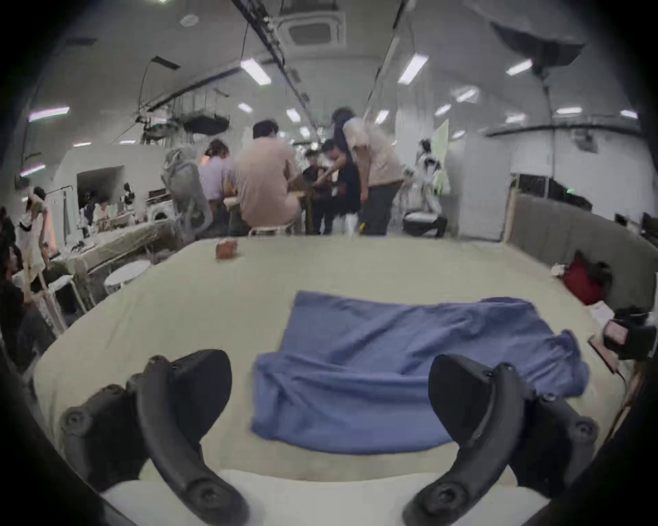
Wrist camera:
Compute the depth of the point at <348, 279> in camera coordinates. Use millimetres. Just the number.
589

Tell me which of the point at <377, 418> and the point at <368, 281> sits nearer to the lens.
point at <377, 418>

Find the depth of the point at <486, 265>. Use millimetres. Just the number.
674

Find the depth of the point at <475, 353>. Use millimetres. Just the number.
284

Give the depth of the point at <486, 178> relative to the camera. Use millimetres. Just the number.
2256

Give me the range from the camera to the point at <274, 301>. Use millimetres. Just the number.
478

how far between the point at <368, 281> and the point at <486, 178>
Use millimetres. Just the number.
3260

